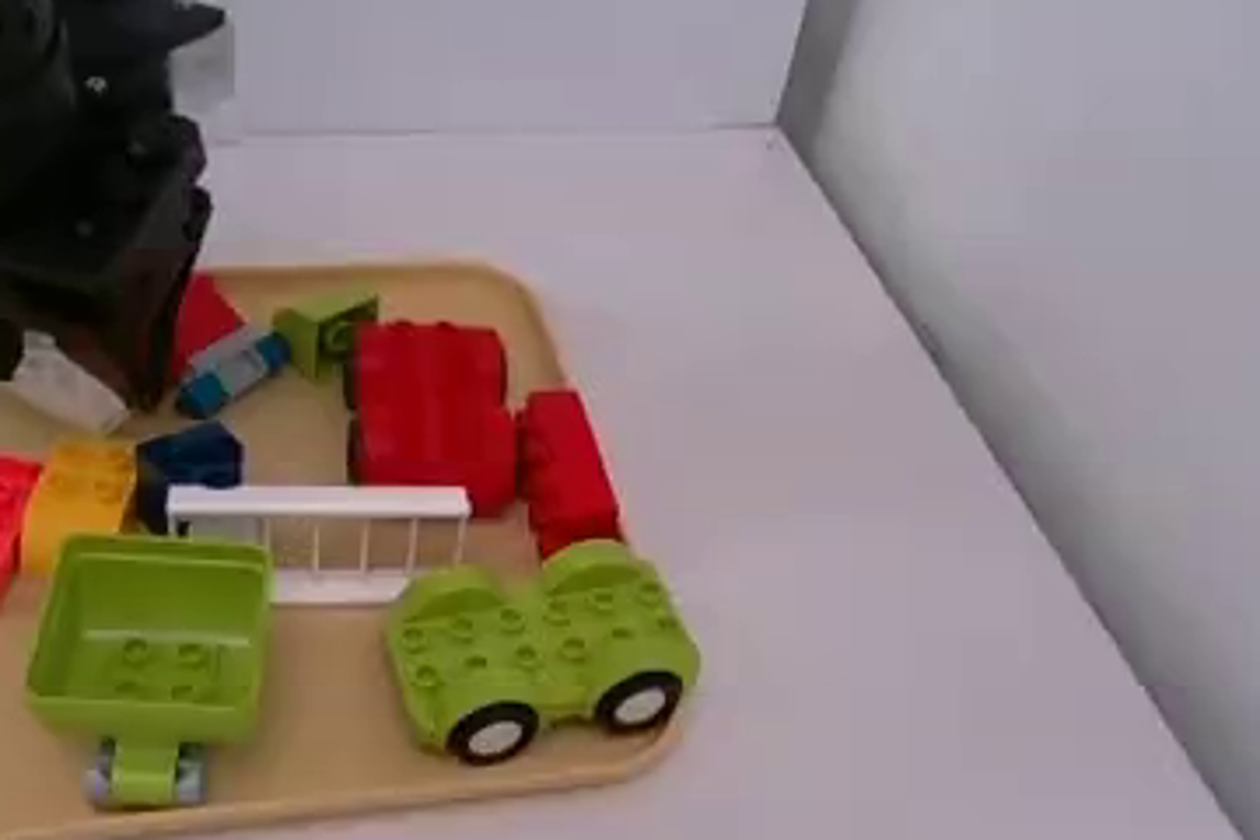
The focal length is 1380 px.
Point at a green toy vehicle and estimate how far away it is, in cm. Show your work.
Pixel: (495, 663)
Edge pixels: (399, 682), (679, 621)
Size in the image = √((679 - 399)² + (682 - 621)²) = 287 px
Physical size ≈ 9.2 cm
Distance = focal length × physical size / size in the image = 1380 × 9.2 / 287 = 44.2 cm
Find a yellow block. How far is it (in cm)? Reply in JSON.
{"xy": [82, 498], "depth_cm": 45.7}
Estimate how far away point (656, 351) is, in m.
0.59
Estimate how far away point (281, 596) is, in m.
0.46
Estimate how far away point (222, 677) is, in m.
0.41
